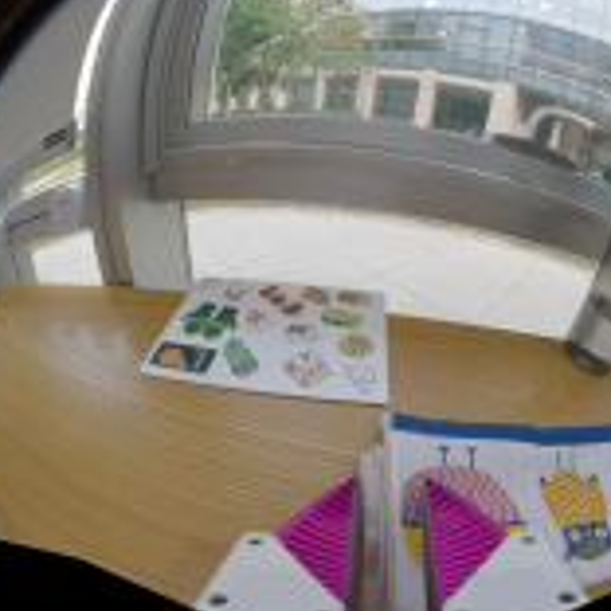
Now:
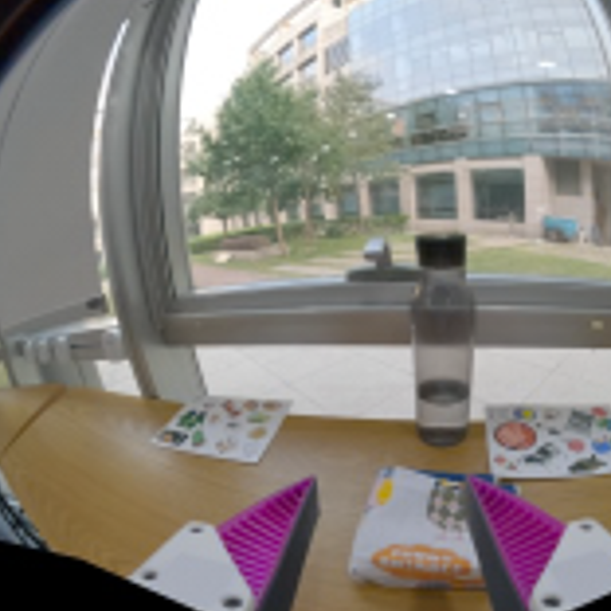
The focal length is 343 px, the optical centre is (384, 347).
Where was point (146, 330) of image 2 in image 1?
[130, 178]
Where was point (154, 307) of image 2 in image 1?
[150, 140]
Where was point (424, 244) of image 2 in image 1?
out of view
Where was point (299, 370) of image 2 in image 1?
[248, 255]
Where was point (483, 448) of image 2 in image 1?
out of view
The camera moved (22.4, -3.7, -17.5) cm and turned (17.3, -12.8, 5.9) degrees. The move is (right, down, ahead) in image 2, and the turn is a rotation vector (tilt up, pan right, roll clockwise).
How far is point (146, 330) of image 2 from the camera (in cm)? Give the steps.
Match in image 1: (130, 178)
Lens distortion: too large to triangulate
Estimated depth: about 53.5 cm
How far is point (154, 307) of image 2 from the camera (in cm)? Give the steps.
Match in image 1: (150, 140)
Lens distortion: too large to triangulate
Estimated depth: about 53.8 cm
